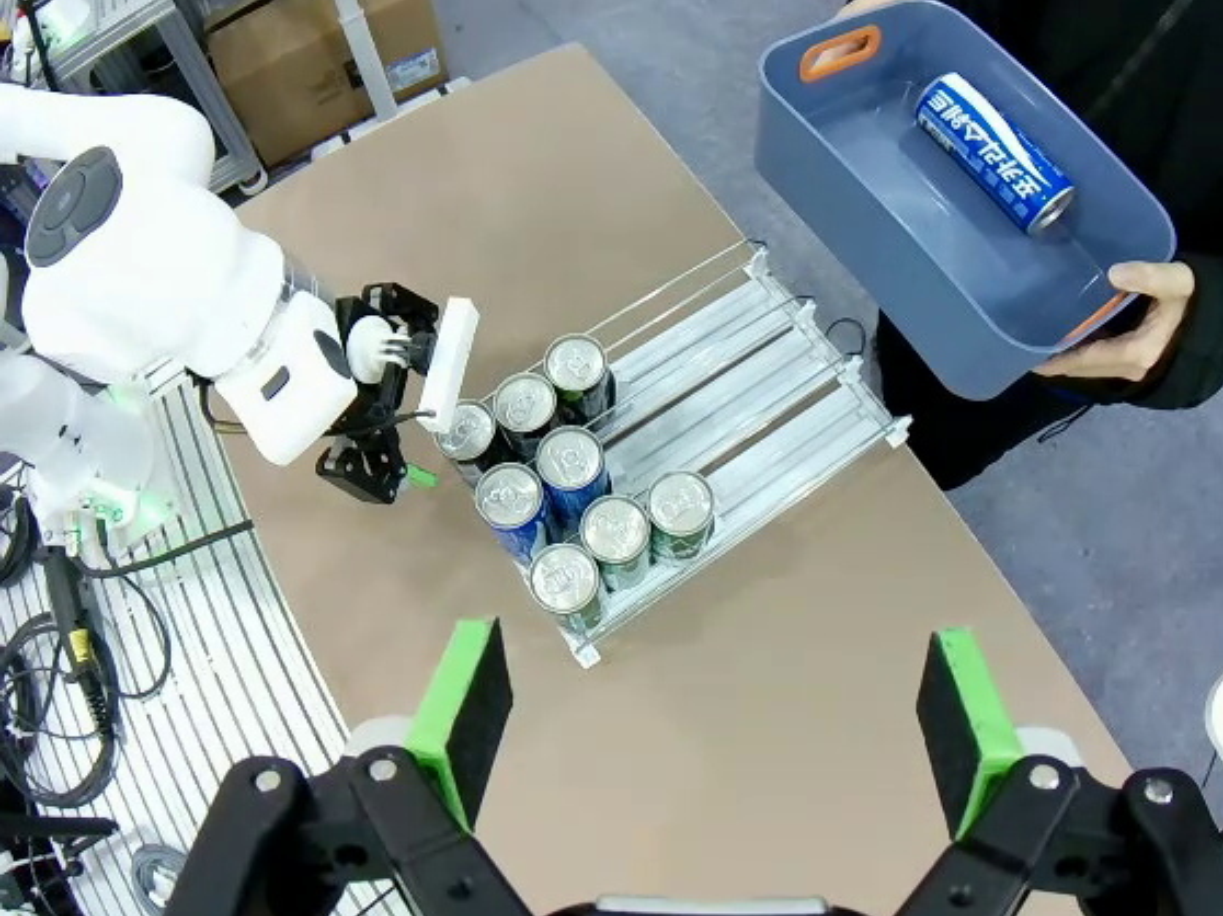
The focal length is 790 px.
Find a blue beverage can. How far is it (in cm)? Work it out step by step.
Location: (509, 491)
Edges: (491, 530), (544, 494)
Size in pixels = √((544 − 491)² + (530 − 494)²) = 64 px
Physical size ≈ 4.8 cm
Distance = focal length × physical size ÷ size in pixels = 790 × 4.8 ÷ 64 = 59.2 cm
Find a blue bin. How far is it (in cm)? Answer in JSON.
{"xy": [840, 182], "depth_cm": 49.1}
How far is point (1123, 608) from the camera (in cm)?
164.9
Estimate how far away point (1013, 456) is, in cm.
177.8
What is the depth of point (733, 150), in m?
1.99
